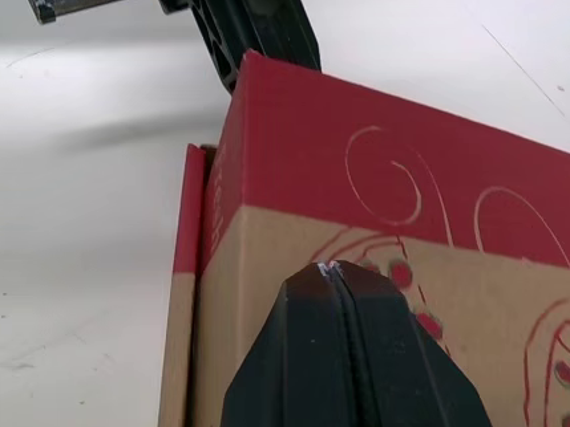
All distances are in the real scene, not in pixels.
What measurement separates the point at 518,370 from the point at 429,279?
0.03 m

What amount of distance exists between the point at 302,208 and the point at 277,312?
40 millimetres

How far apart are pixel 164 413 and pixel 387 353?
75 mm

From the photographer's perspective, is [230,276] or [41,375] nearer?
[230,276]

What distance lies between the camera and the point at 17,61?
8.70 inches

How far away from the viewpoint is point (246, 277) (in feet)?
0.32

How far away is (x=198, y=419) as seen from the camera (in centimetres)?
10.3

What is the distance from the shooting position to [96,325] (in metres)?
0.15

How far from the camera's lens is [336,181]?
119 millimetres

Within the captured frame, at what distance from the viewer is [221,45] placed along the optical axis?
0.498ft

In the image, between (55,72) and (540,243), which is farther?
(55,72)

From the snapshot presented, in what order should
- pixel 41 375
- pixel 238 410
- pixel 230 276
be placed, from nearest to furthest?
pixel 238 410 → pixel 230 276 → pixel 41 375

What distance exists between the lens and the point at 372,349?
65 millimetres

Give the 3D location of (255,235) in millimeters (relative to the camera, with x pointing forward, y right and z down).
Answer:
(103, -6, 4)

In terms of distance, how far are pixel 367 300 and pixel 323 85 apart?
0.246 feet

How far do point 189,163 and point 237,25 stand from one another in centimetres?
4.5

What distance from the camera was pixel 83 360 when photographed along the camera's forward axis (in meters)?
0.14

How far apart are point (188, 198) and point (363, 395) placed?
10.3 cm

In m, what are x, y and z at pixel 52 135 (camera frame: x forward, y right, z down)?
(0.199, -0.089, -0.030)

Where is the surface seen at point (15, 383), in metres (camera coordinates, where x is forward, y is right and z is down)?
(0.139, -0.073, 0.046)

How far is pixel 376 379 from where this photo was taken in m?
0.06

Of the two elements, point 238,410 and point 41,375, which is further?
point 41,375

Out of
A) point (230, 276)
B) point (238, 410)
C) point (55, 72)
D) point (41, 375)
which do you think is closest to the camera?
point (238, 410)
